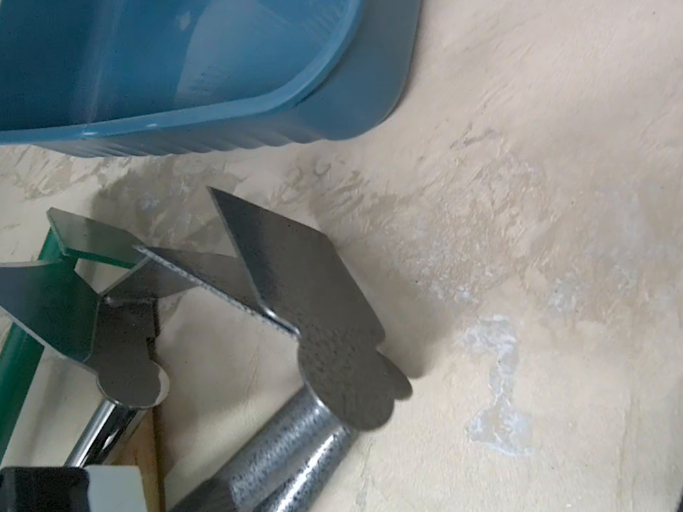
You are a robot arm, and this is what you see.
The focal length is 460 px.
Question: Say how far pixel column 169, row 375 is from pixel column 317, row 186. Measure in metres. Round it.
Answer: 0.16 metres.

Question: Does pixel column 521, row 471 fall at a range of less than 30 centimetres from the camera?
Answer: Yep.

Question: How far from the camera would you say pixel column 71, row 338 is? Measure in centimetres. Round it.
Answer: 30 centimetres.

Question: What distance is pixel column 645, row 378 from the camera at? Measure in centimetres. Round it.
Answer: 16 centimetres.

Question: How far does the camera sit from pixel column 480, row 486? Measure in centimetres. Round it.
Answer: 20 centimetres.

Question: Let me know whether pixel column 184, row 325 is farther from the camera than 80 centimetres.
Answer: Nope.

